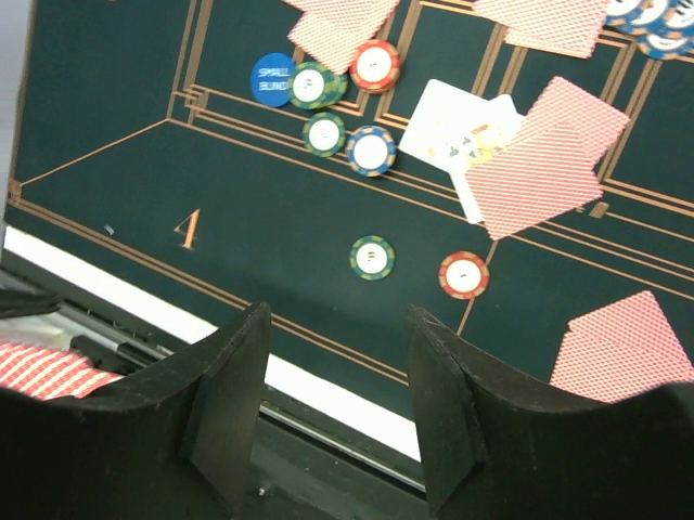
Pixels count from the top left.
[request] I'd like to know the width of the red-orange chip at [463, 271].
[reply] about 1.6 inches
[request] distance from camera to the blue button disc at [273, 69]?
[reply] about 15.4 inches
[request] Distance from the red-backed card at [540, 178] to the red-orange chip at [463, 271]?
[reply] about 3.7 inches
